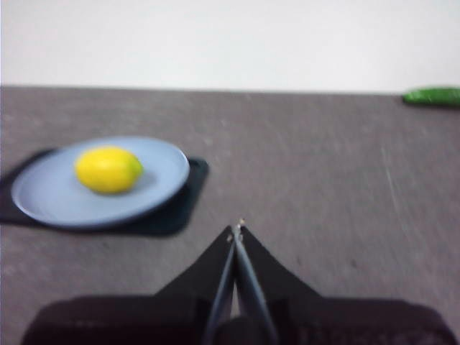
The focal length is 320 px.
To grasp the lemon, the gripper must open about 7 cm.
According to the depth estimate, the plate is 42 cm from the camera.
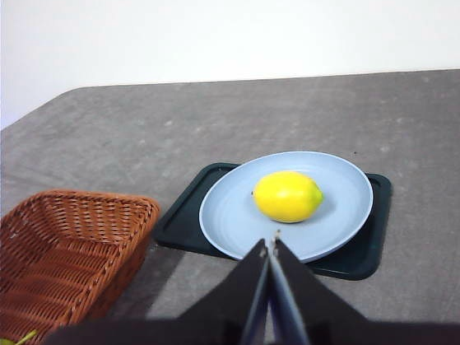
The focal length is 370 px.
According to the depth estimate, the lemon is 38 cm from the camera.
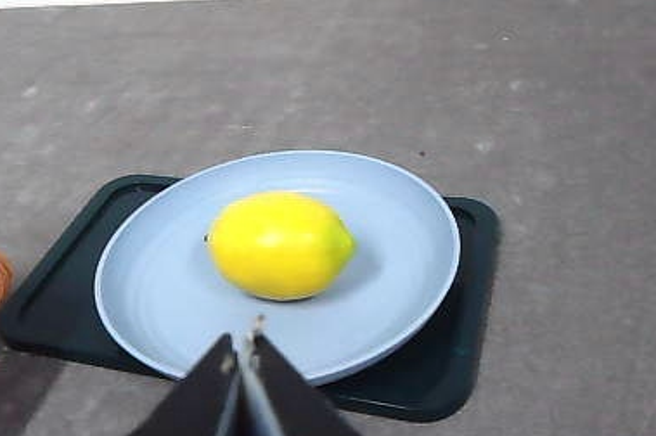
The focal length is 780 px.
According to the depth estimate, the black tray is 37 cm from the camera.
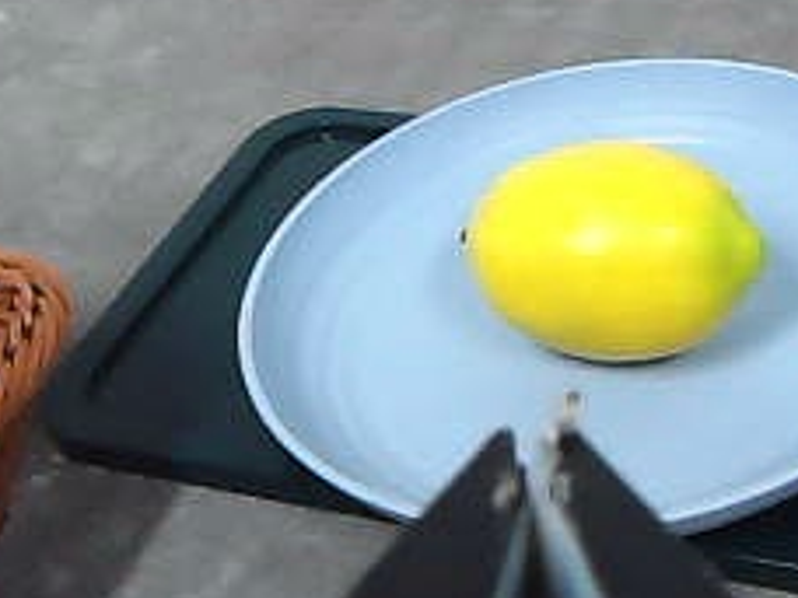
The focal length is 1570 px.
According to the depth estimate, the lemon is 38 cm from the camera.
